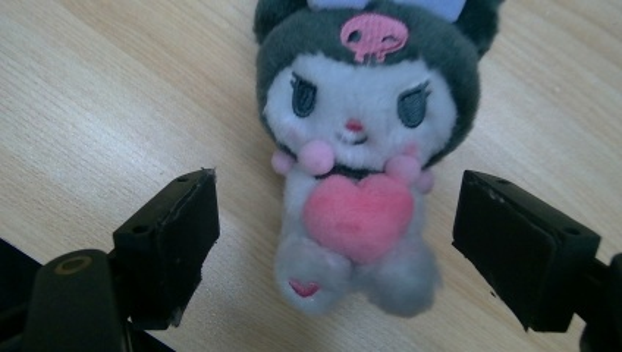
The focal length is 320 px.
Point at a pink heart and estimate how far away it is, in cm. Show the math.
Position in the image: (357, 214)
Edge pixels: (314, 190), (402, 234)
Apparent size = sqrt((402 - 314)^2 + (234 - 190)^2) = 98 px
Actual size: about 2.7 cm
Depth = focal length * actual size / apparent size = 320 * 2.7 / 98 = 8.8 cm
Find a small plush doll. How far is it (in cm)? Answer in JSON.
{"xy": [368, 81], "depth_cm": 8.7}
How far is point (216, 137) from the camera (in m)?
0.132
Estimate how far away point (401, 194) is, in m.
0.090
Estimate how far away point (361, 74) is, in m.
0.087
